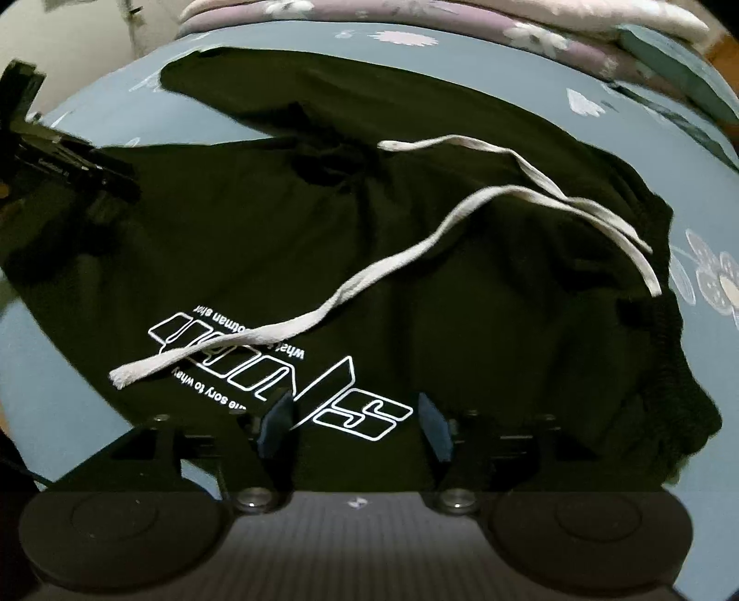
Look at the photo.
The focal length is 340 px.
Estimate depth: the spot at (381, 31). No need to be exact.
600 millimeters.
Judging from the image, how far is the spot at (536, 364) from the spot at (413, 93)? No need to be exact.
337 millimeters.
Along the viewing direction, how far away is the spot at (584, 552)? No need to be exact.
37 millimeters.
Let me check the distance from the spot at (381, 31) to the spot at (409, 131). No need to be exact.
600 millimeters.
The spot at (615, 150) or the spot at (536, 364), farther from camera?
The spot at (615, 150).
